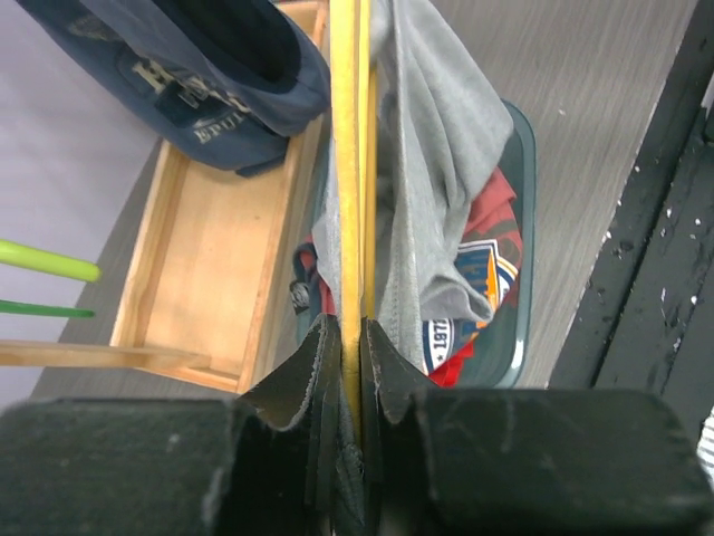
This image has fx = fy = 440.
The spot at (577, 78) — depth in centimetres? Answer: 54.9 cm
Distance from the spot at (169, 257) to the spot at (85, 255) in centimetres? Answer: 15.7 cm
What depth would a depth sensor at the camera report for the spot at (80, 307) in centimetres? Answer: 71.7 cm
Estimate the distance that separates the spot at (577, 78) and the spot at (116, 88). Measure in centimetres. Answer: 57.0 cm
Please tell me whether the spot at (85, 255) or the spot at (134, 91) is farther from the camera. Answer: the spot at (85, 255)
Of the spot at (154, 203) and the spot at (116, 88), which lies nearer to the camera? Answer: the spot at (116, 88)
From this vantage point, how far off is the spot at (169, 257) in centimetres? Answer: 67.5 cm
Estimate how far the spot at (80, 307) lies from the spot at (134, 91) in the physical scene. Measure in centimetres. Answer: 38.2 cm
